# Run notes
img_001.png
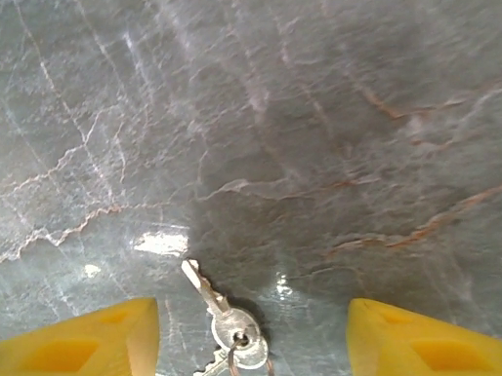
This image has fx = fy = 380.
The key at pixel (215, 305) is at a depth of 10.7 centimeters.
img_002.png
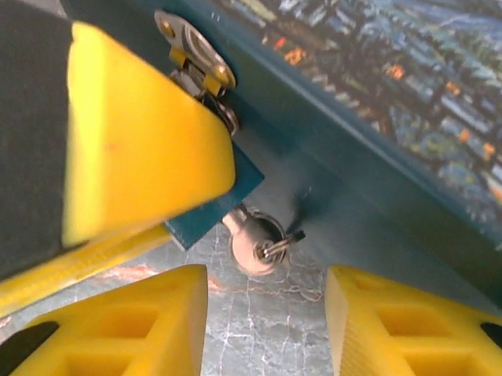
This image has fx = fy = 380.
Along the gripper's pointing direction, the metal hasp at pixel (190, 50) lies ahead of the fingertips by 1.4 centimeters.
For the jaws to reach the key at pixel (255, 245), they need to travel 0.3 centimeters to the left, 0.8 centimeters up and 0.5 centimeters forward.
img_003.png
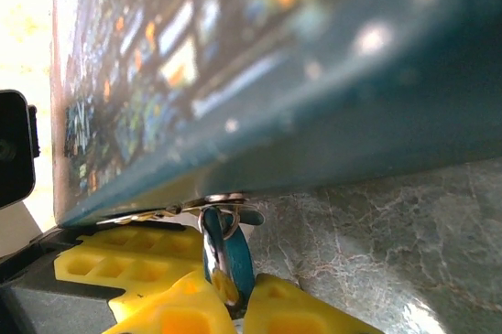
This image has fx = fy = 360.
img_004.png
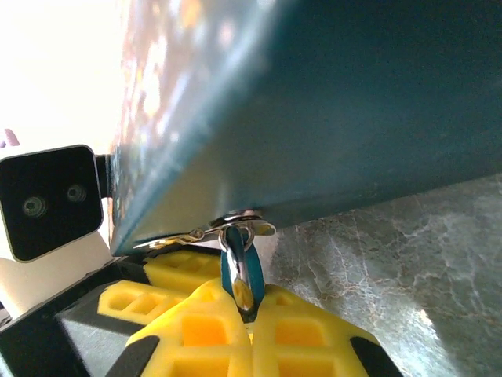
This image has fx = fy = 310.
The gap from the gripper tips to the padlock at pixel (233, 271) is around 1.8 centimeters.
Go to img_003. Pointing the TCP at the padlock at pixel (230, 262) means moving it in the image up.
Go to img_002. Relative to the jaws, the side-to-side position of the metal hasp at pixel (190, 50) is 1.7 centimeters to the left.
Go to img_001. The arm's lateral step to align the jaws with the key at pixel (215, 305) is 1.1 centimeters to the left.
